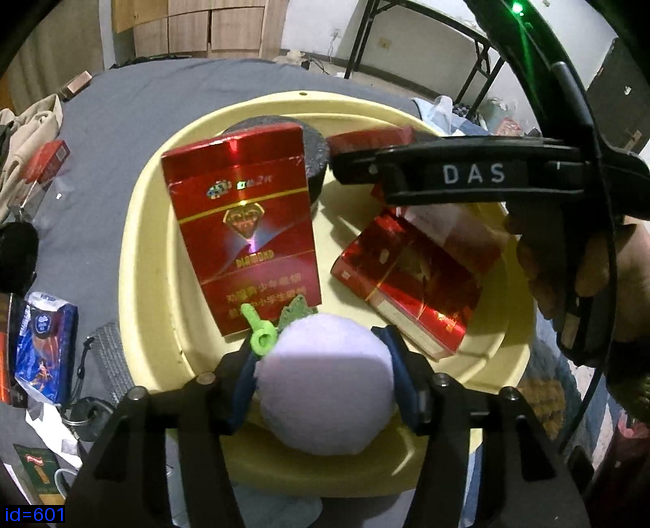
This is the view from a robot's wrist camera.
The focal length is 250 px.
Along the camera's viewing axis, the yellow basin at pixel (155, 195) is 124 millimetres out.
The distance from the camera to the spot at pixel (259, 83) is 227 millimetres.
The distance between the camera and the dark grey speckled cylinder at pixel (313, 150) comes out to 132 millimetres.
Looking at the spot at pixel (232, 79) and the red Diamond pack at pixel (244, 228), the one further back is the spot at pixel (232, 79).
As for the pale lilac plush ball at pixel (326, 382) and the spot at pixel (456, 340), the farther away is the spot at pixel (456, 340).
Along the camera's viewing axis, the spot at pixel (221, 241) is 101 millimetres out.
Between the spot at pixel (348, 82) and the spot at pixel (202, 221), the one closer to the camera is the spot at pixel (202, 221).
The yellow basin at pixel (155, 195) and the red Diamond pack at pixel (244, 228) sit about 77 millimetres from each other.
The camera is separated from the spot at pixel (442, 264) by 155 millimetres.
